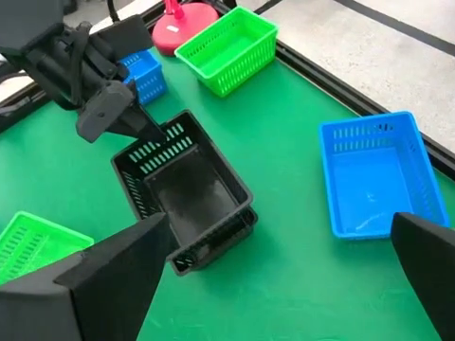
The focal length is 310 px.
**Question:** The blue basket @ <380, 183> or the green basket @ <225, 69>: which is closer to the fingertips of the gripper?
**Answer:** The blue basket

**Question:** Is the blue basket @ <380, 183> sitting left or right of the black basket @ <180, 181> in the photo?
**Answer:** Right

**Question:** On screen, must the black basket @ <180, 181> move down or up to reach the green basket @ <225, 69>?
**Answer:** Up

